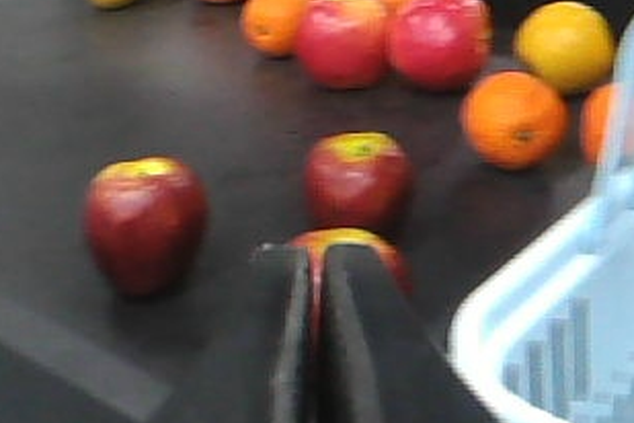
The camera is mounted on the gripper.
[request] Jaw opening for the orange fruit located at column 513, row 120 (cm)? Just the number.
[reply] 7
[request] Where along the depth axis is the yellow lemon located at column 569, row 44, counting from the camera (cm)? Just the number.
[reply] 85
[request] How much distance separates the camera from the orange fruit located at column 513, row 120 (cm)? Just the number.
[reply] 73
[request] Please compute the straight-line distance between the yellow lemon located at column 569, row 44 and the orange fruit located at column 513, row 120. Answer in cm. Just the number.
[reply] 15
